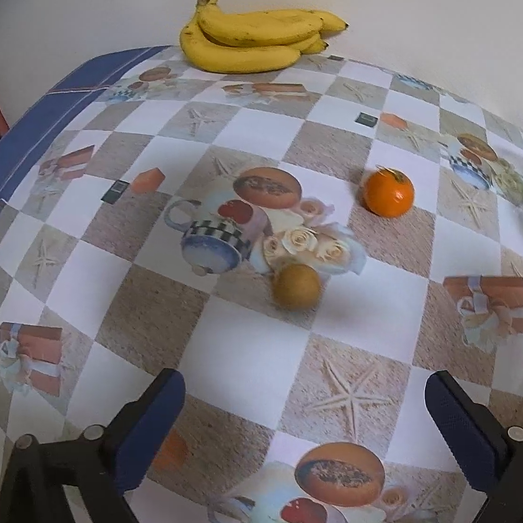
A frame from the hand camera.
<question>7 centimeters wide hole, the small brown-yellow fruit at pixel <296, 285> pass or not
A: No
B: Yes</question>
<answer>B</answer>
<question>depth of the orange at pixel <388, 192>
A: 31.6 centimeters
B: 18.1 centimeters</question>
<answer>B</answer>
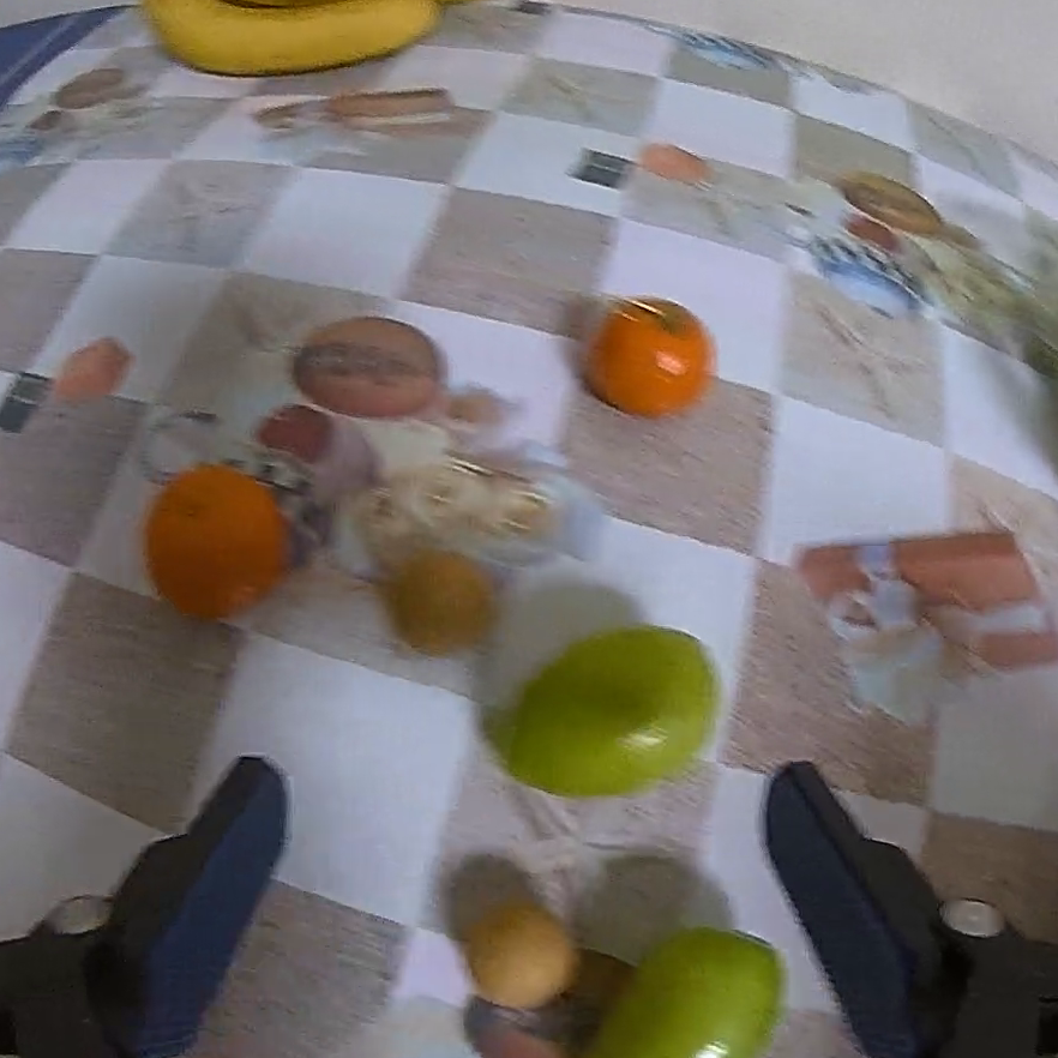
<question>depth of the green apple at pixel <608, 711>
A: 8.9 centimeters
B: 15.6 centimeters</question>
<answer>B</answer>
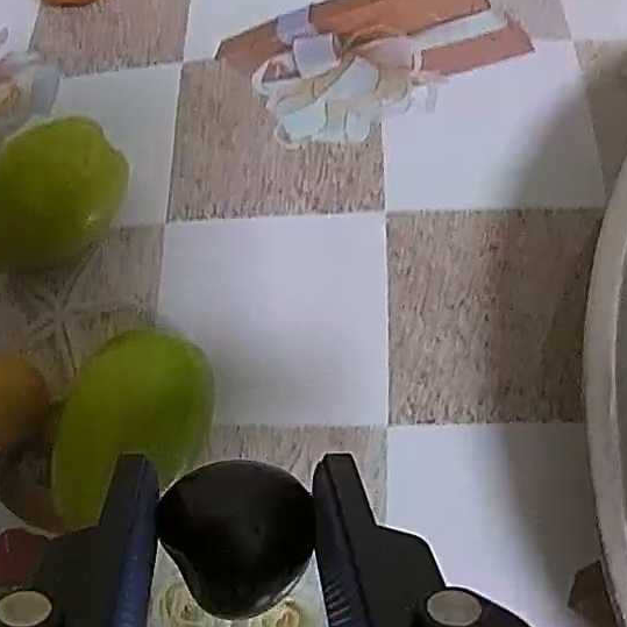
<question>depth of the small dark fruit at pixel <237, 535>
A: 10.8 centimeters
B: 17.2 centimeters
C: 27.4 centimeters</question>
<answer>A</answer>
